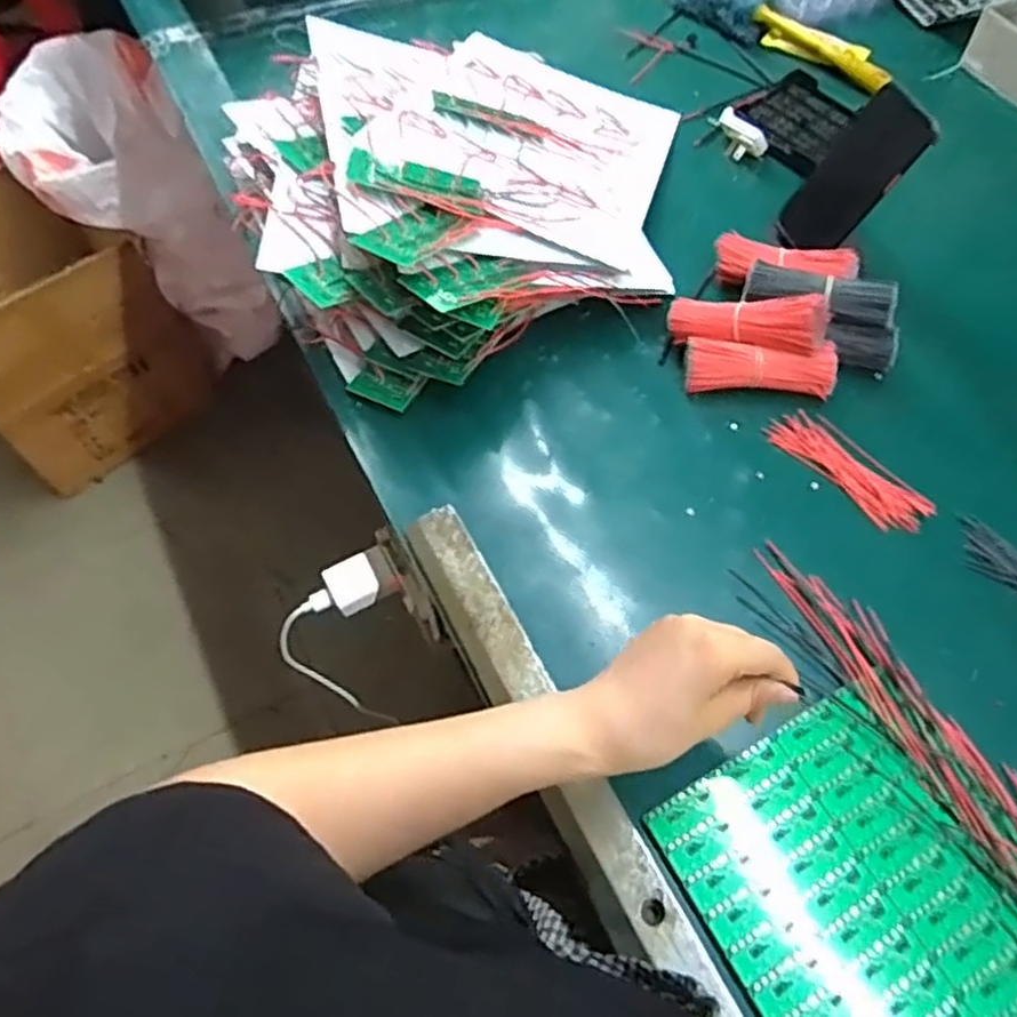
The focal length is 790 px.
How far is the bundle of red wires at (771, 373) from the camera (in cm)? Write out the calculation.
Edge pixels: (685, 366), (837, 371)
Physical span across the view ≈ 12.3 cm
Span in the image = sqrt((837 - 685)^2 + (371 - 366)^2) = 152 px
Depth = focal length * physical span / span in the image = 790 * 12.3 / 152 = 63.9 cm
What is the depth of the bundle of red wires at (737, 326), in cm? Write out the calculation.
Edge pixels: (666, 323), (827, 323)
Physical span across the view ≈ 12.8 cm
Span in the image = 827 - 666 = 161 px
Depth = focal length * physical span / span in the image = 790 * 12.8 / 161 = 62.8 cm
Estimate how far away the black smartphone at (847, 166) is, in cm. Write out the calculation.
Edge pixels: (917, 104), (789, 248)
Physical span across the view ≈ 16.8 cm
Span in the image = sqrt((917 - 789)^2 + (248 - 104)^2) = 193 px
Depth = focal length * physical span / span in the image = 790 * 16.8 / 193 = 68.8 cm
